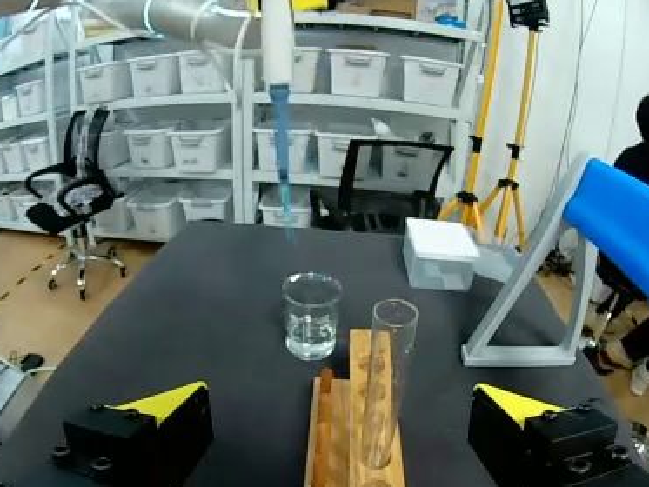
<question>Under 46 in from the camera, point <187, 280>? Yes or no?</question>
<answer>Yes</answer>
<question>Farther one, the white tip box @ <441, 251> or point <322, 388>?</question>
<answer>white tip box @ <441, 251></answer>
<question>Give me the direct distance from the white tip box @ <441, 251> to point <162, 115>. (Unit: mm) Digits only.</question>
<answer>2267</answer>
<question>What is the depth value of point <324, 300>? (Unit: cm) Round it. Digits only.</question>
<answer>41</answer>
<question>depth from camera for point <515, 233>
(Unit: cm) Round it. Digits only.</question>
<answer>231</answer>
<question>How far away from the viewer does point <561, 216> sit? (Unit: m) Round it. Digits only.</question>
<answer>0.31</answer>
